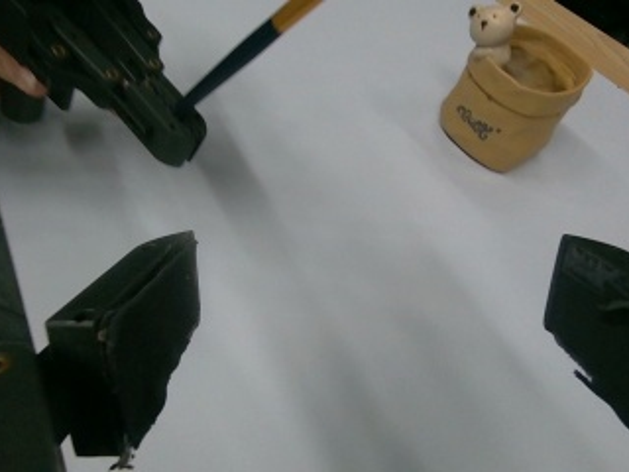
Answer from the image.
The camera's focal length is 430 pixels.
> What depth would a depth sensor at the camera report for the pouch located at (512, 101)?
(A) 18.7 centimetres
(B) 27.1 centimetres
B
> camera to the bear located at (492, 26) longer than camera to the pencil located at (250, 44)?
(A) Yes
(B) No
A
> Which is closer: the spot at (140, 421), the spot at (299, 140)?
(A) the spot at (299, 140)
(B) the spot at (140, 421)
B
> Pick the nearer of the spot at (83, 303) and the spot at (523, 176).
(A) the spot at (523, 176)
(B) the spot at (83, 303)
B
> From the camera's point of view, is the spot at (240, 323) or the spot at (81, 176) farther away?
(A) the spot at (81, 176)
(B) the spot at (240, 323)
A
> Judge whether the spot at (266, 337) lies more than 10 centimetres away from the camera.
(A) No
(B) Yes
B
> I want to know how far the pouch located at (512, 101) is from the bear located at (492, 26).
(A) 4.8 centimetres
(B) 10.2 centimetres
A
